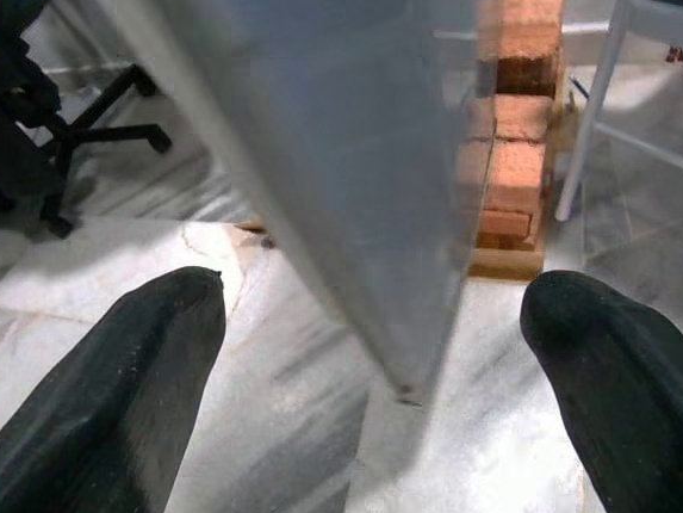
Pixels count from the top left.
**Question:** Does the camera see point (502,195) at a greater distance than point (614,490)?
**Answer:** yep

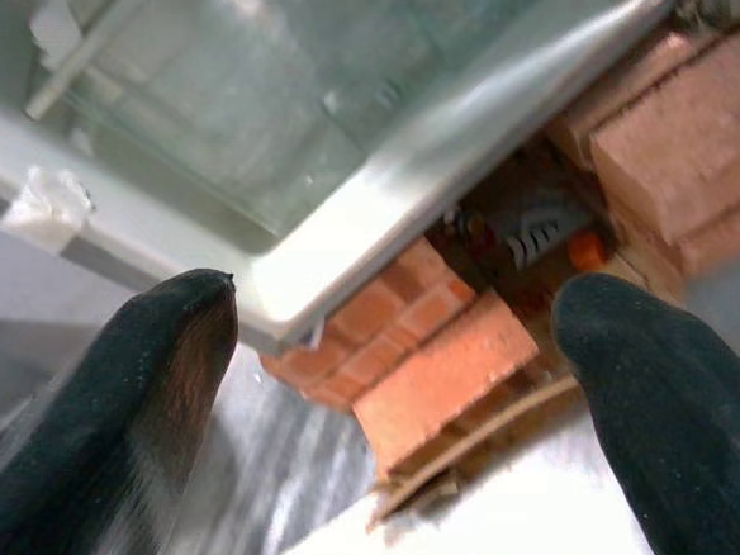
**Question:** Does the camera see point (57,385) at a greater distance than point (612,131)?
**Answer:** nope

